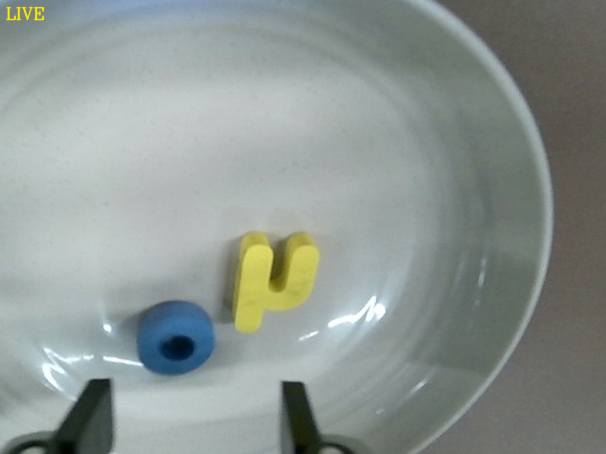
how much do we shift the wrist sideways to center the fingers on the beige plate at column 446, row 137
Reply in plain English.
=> From here, 7.0 cm right.
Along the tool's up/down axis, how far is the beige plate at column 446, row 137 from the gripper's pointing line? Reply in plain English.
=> Go 8.5 cm up.
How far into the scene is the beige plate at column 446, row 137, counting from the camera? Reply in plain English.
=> That's 14.4 cm.
